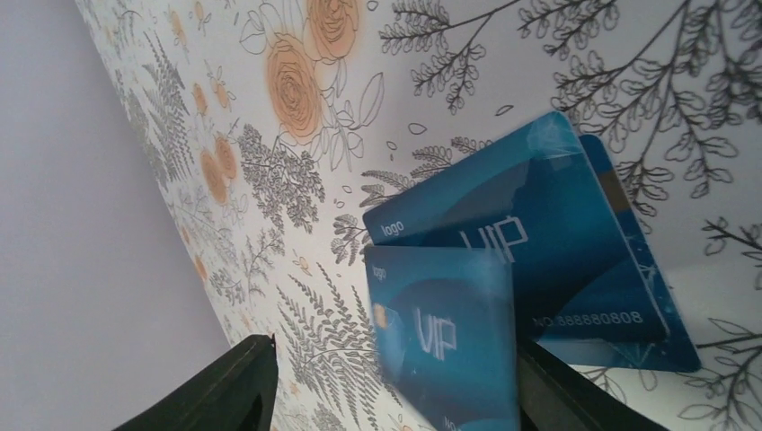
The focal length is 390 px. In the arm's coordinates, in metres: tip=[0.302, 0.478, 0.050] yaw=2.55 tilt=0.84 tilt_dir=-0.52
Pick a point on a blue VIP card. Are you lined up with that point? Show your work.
Blue VIP card: pixel (438, 287)
Where the gripper would land, going straight down: (424, 332)
Offset right in the image ≈ 0.001 m
Offset up in the image ≈ 0.014 m
Image right, in the arm's axes = (cos(yaw), sin(yaw)) = (cos(2.55), sin(2.55)) = (-0.830, 0.558)
Image up, in the arm's axes = (-sin(yaw), cos(yaw)) = (-0.558, -0.830)
Move = offset right × image right + offset up × image up = 0.001 × (-0.830, 0.558) + 0.014 × (-0.558, -0.830) = (-0.009, -0.011) m
Goal = tip + move = (0.302, 0.478) + (-0.009, -0.011) = (0.293, 0.467) m
Length of the move = √((-0.009)² + (-0.011)²) = 0.014 m
Lined up (within 0.02 m)? 0.014 < 0.02, so yes
